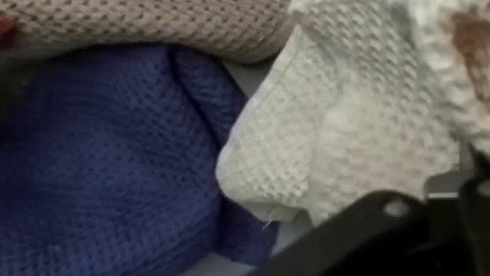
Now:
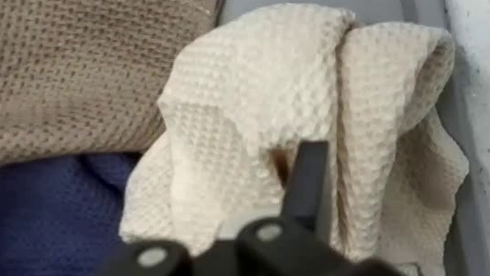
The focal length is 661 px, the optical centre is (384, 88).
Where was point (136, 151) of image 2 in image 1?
[236, 62]
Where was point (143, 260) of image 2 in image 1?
on the gripper
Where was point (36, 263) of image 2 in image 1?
[79, 192]
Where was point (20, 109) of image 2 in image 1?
out of view
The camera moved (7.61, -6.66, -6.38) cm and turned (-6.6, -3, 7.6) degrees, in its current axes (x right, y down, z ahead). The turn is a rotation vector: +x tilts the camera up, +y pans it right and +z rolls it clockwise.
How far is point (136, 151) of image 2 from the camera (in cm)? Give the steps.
Match in image 1: (236, 62)
Lens distortion: small
Without the rotation = (236, 62) rotated by (6.6, 3, -7.6) degrees = (263, 4)
Parallax in y = 4 − 151 = -147 px
Pixels from centre = 4 − 88 = -84 px
Depth = (focal length × move down − pixels from centre × move ahead) / parallax = (661 × (-6.66) − (-84) × (-6.38)) / (-147) = (-4402.26 − 535.92) / (-147) = -4938.18 / (-147) = 33.6 cm
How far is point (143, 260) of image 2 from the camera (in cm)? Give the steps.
Match in image 1: it moves with the camera, so can't triangulate
Depth by eye ≈ 10.5 cm
